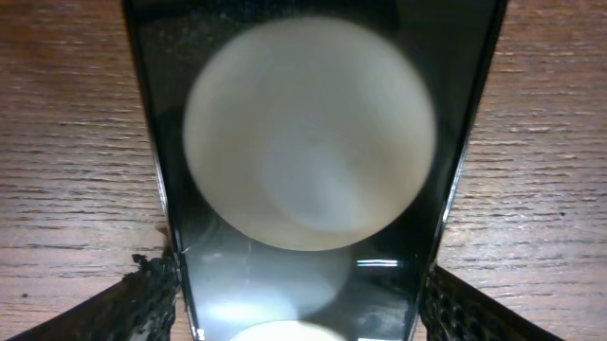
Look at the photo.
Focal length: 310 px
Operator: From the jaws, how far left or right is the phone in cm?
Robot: 1.4 cm right
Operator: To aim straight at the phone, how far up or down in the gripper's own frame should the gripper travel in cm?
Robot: 0.2 cm down
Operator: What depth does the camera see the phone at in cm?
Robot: 9.4 cm
